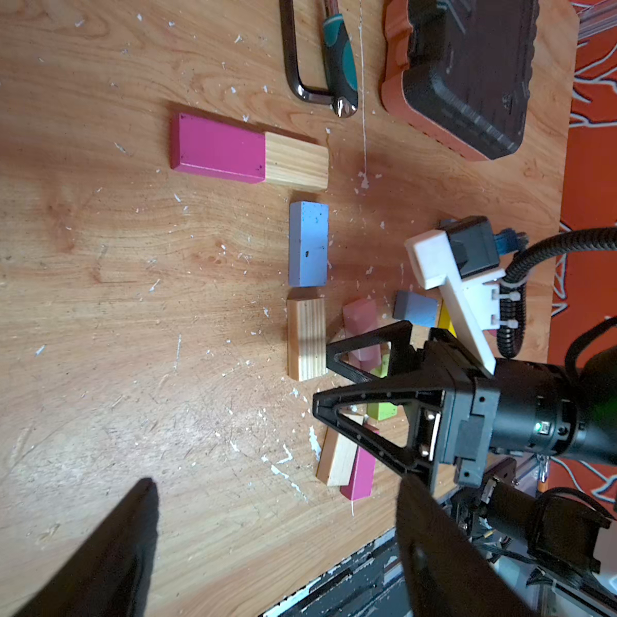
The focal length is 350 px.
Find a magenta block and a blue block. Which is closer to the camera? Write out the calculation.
Magenta block: at (216, 152), depth ≈ 21.2 cm
Blue block: at (308, 243), depth ≈ 26.2 cm
Comparison: 21.2 < 26.2
Closer: magenta block
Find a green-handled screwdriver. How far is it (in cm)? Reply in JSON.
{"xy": [339, 58], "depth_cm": 26.0}
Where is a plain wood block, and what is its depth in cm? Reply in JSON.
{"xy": [295, 162], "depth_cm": 24.9}
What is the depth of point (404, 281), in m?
0.361
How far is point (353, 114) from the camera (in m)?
0.299
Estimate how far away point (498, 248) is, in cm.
22.0
